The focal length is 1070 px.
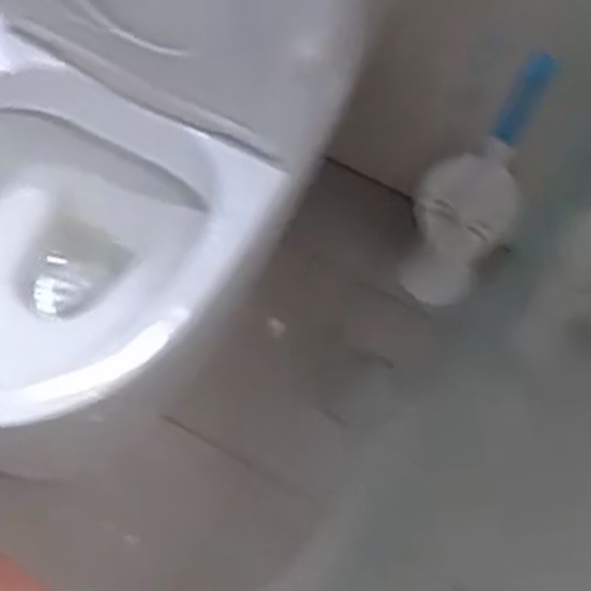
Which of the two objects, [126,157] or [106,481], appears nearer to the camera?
[126,157]

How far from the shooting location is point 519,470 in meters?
1.409

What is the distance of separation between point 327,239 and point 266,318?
0.141 meters

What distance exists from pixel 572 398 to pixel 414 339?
220 mm

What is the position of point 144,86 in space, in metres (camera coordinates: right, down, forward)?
(-0.150, -0.206, 1.061)

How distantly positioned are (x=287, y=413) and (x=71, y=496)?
33.4 centimetres

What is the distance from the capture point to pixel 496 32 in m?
1.179

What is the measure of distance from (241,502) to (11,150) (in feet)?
1.808

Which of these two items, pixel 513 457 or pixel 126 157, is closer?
pixel 126 157

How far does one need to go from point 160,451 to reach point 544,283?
0.539 meters

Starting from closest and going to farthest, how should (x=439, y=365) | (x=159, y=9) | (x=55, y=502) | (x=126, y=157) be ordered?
(x=159, y=9)
(x=126, y=157)
(x=55, y=502)
(x=439, y=365)

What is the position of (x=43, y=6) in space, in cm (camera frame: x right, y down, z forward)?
(-23.9, -27.4, 101.0)

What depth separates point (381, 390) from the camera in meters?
1.491

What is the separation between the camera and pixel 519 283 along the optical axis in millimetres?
1427

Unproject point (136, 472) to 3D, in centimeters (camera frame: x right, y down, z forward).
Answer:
(-20.7, 23.1, 137.8)

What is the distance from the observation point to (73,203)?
119.9 centimetres

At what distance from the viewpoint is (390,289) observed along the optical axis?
150.6 centimetres

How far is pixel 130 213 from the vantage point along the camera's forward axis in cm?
120.9

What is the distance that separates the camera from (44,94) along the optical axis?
111.9 centimetres

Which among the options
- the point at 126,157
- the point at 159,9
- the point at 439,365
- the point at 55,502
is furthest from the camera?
the point at 439,365

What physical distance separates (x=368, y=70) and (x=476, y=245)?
0.930 feet

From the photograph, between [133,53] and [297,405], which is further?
[297,405]

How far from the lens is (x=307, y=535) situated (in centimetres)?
142.3
